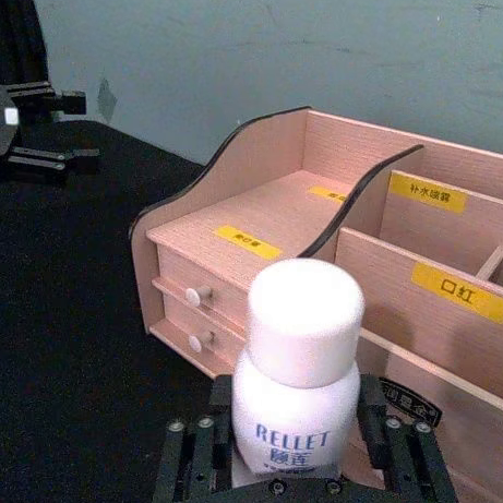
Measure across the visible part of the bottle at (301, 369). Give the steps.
True size ≈ 3.8 cm
Edges: (237, 366), (358, 373)
Apparent size = √((358 − 237)² + (373 − 366)²) = 121 px
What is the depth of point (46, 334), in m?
0.31
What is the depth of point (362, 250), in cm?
24.6
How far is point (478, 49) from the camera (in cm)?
34.0
